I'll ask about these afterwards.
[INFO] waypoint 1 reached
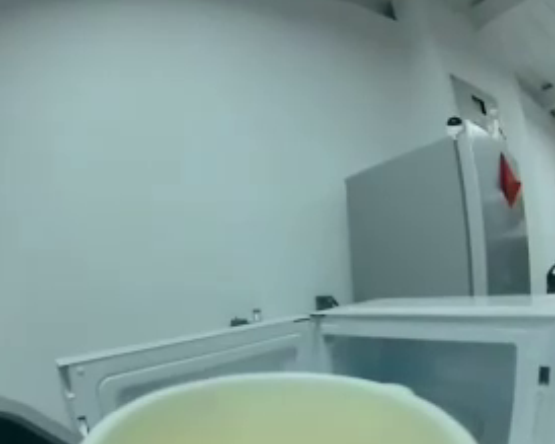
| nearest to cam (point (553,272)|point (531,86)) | Point (553,272). |
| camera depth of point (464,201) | 2.7 ft. |
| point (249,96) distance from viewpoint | 4.1 ft. |
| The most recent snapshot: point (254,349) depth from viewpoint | 1.2 ft. |
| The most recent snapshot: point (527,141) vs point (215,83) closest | Point (215,83). |
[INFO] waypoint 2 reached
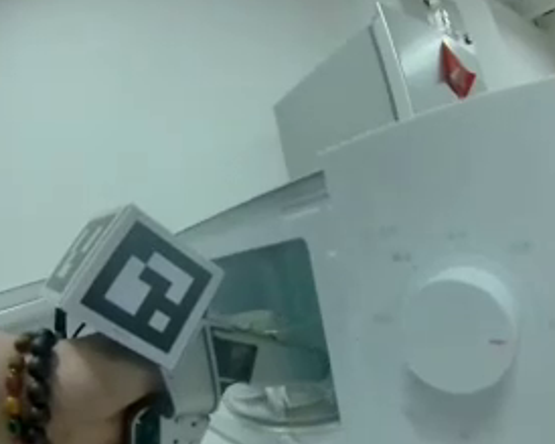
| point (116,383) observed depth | 0.4 ft. |
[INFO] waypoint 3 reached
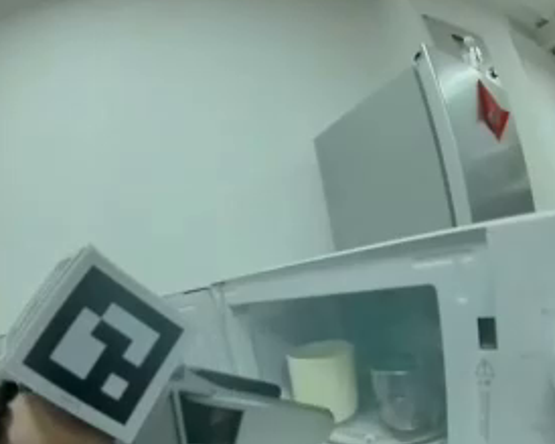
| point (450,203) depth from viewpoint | 2.3 ft. |
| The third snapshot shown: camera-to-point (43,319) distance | 0.3 ft. |
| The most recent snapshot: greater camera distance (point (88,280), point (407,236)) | Point (407,236). |
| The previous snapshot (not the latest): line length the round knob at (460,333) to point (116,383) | 0.5 ft. |
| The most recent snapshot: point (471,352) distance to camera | 0.6 ft. |
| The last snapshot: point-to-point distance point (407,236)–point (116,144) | 3.2 ft. |
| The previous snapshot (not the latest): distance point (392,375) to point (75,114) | 3.9 ft. |
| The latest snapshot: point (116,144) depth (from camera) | 3.3 ft. |
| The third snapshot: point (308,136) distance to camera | 4.1 ft. |
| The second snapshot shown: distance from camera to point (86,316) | 0.4 ft. |
